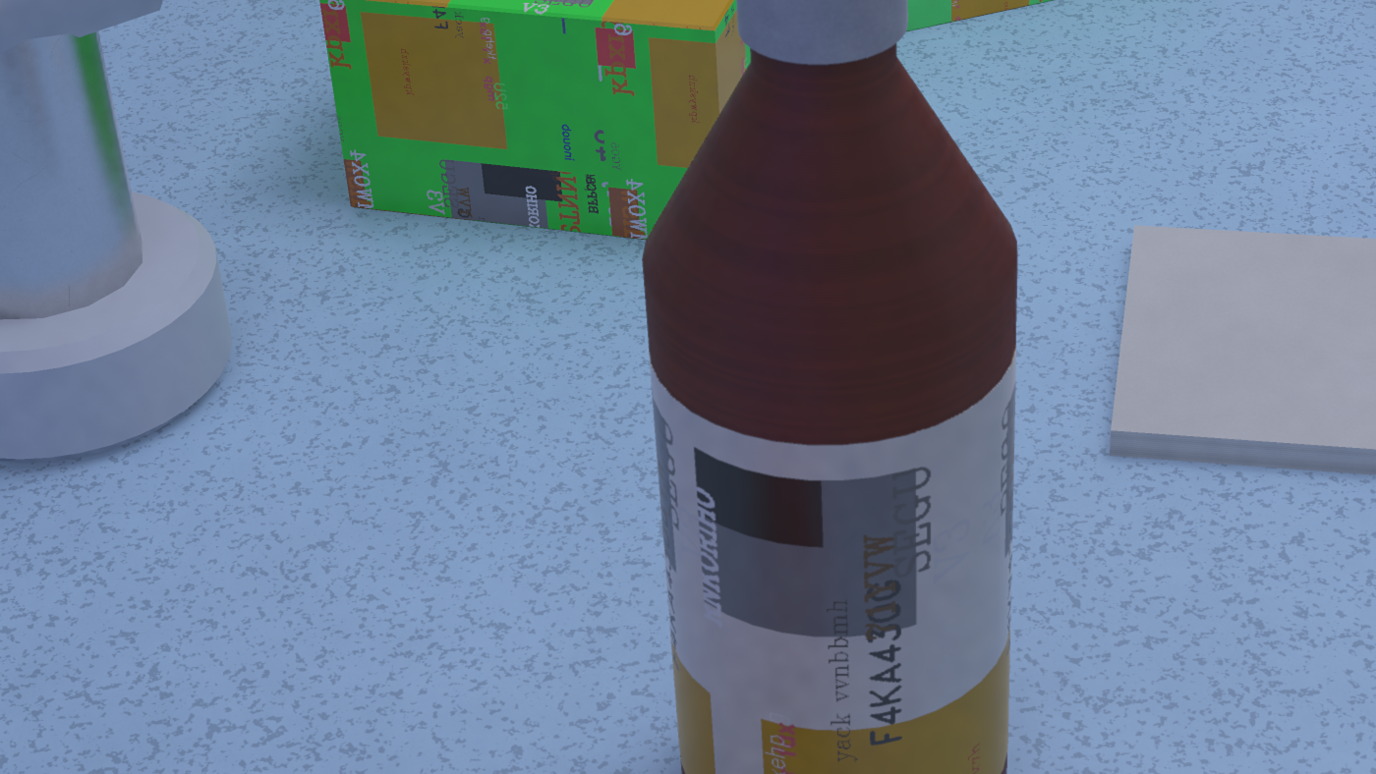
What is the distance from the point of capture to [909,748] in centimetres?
50.6

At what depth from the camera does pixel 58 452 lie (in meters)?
0.67

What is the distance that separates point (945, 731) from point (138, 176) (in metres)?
0.39

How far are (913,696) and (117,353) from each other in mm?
258

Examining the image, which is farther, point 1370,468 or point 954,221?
point 1370,468

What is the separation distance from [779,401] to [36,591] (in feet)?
0.82

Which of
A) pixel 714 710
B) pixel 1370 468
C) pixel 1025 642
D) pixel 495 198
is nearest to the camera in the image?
pixel 714 710

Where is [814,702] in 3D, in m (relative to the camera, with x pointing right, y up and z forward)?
(0.024, -0.061, 0.497)

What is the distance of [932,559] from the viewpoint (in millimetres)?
481

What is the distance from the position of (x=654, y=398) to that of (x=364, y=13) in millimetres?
279

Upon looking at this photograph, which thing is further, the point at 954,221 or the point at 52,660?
the point at 52,660

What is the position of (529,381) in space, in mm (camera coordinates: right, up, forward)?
(-43, 1, 692)

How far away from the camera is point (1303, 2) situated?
850mm

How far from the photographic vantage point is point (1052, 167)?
2.527ft

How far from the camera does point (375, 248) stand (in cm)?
75.3

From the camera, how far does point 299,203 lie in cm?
77.7

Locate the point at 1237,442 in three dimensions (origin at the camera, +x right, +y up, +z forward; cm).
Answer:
(13.7, -1.4, 64.0)

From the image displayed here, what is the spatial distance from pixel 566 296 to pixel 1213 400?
0.18 m

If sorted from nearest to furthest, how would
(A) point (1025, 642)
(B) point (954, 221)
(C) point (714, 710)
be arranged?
(B) point (954, 221)
(C) point (714, 710)
(A) point (1025, 642)

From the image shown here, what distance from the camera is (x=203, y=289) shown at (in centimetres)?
68.0

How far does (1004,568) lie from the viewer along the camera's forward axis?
1.656 feet

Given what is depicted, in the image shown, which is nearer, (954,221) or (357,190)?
(954,221)

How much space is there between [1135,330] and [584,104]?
16.8 centimetres
